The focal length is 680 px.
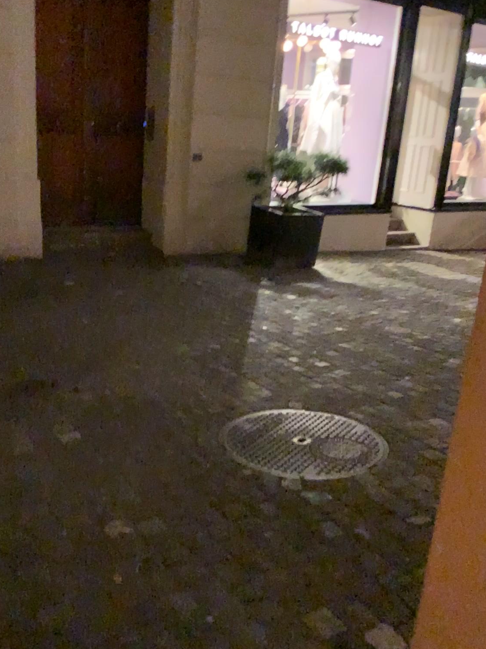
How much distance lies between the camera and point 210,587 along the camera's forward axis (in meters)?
1.92

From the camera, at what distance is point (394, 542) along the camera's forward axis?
218 centimetres

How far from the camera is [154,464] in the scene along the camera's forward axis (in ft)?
8.67

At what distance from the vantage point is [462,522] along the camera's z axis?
3.97 feet

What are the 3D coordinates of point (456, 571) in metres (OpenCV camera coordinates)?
(0.38, 0.44, 1.23)

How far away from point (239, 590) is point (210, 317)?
10.1 feet

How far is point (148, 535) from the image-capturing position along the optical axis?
2151 mm

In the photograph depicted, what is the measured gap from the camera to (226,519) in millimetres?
2280

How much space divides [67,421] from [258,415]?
0.87 metres

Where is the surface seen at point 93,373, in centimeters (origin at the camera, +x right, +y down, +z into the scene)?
(-80, 26, 364)

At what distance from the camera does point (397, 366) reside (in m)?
4.00

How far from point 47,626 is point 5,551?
39cm

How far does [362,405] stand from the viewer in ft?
11.0

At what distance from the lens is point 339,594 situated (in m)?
1.92

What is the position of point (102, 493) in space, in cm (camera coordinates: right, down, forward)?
(-50, 60, 240)

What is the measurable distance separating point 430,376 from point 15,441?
7.41ft
